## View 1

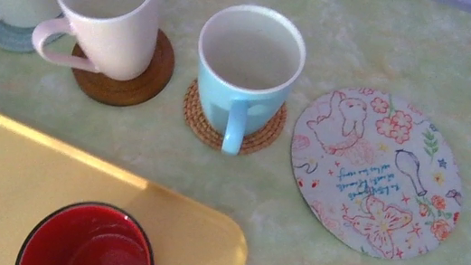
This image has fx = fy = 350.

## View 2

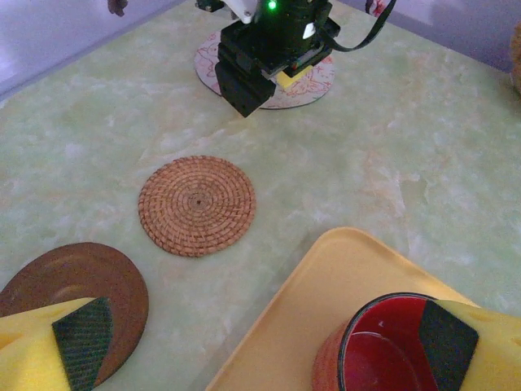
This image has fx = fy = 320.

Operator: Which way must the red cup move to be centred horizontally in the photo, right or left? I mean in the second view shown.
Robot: Left
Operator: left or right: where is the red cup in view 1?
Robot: Left
